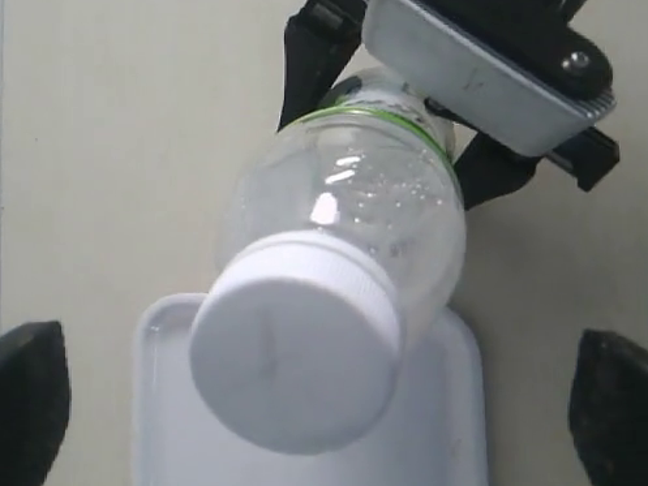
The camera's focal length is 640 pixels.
[request] Does the tray @ 161,465 or the cap @ 294,343 sit farther from the camera?
[reply] tray
[request] Does the spot at pixel 295,61 or the spot at pixel 376,421 sit farther from the camera?
[reply] spot at pixel 295,61
[request] Does the spot at pixel 526,38 or the spot at pixel 22,335 sit farther from the camera?
[reply] spot at pixel 526,38
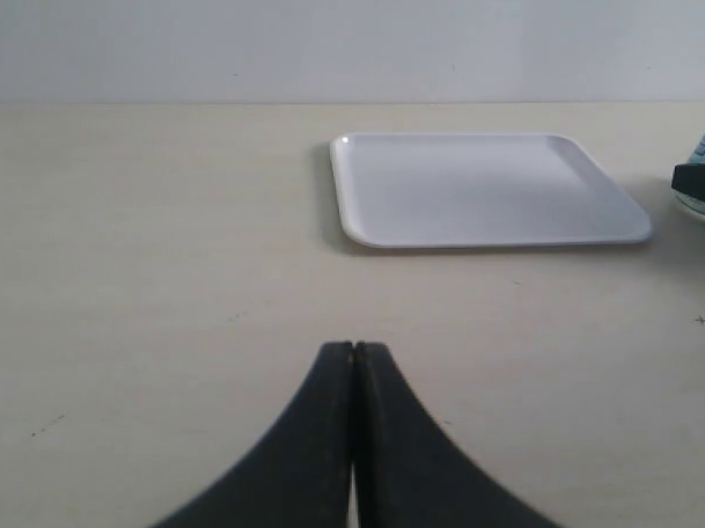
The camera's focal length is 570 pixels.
[request] Does the tray @ 483,190 or the spot at pixel 388,30 sit farther from the camera?
[reply] spot at pixel 388,30
[request] Does the spot at pixel 438,26 or the spot at pixel 608,484 sit farther from the camera?
[reply] spot at pixel 438,26
[request] Does the spot at pixel 115,233 or the spot at pixel 254,334 sit farther from the camera?
[reply] spot at pixel 115,233
